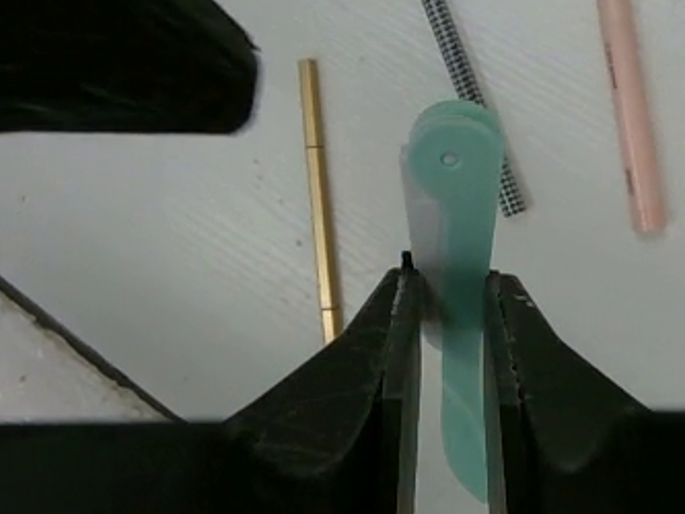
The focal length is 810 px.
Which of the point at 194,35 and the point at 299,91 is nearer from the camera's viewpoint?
the point at 194,35

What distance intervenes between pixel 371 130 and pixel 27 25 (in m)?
0.274

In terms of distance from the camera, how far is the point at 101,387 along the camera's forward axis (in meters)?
0.424

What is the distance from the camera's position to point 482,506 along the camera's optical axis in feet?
1.181

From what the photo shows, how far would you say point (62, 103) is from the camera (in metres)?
0.098

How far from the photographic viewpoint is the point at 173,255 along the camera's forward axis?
40.1 cm

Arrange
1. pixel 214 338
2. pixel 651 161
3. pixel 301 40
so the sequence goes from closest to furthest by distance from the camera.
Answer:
pixel 651 161 < pixel 301 40 < pixel 214 338

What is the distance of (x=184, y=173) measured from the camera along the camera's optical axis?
1.292 ft

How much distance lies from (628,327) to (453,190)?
228 millimetres

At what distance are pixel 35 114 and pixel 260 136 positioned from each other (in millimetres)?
281

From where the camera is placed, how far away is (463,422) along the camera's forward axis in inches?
6.58

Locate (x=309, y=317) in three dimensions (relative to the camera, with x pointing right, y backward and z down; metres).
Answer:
(-0.014, -0.379, 0.027)

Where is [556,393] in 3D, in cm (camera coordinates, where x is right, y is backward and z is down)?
(2.3, -8.6, 1.5)

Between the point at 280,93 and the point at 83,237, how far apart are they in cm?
12.6

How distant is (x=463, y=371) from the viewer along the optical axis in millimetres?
157

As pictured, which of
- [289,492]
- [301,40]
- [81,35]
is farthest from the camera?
[301,40]

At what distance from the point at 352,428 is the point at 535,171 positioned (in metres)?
0.272

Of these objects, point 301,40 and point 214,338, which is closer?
point 301,40

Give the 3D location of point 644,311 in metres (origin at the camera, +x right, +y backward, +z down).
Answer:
(0.124, -0.324, 0.023)

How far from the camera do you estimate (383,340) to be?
107 mm

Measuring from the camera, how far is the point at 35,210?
0.426 metres

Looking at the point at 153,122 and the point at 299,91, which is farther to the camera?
the point at 299,91

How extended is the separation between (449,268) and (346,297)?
235 millimetres
